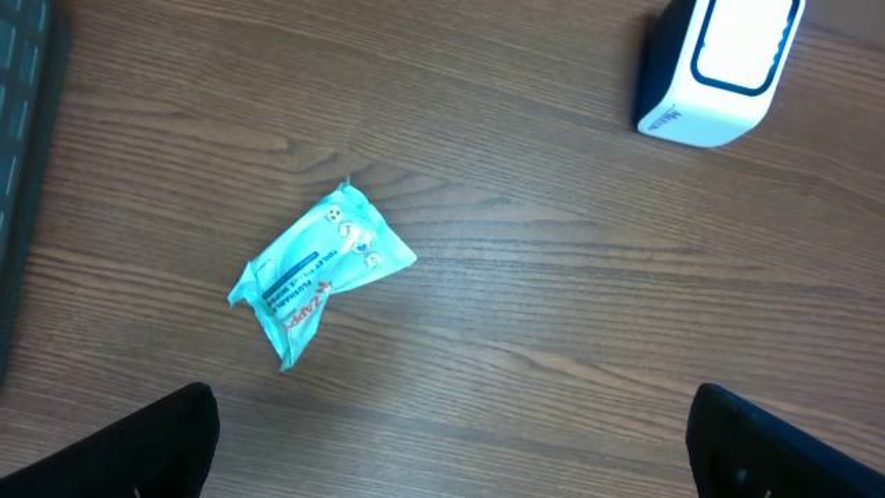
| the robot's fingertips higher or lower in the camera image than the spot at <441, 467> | higher |
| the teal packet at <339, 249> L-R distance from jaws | left: 8 centimeters |
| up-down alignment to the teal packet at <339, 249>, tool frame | down: 7 centimeters |
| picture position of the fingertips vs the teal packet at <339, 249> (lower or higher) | lower |
